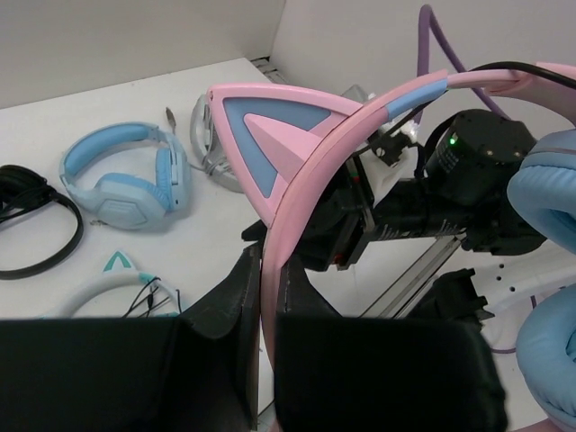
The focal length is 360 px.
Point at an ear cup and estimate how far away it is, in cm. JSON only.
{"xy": [546, 339], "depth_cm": 16.2}
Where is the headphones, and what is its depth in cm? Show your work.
Position in the image: (124, 202)
Endpoints: (76, 201), (182, 148)
Size in pixels = sqrt((182 - 76)^2 + (201 - 148)^2) = 119 px
Actual size ≈ 18.2 cm
Depth = focal length * actual size / size in pixels = 360 * 18.2 / 119 = 55.1 cm
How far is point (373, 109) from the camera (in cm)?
11.6
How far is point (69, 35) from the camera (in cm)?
62.8
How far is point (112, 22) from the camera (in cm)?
65.9
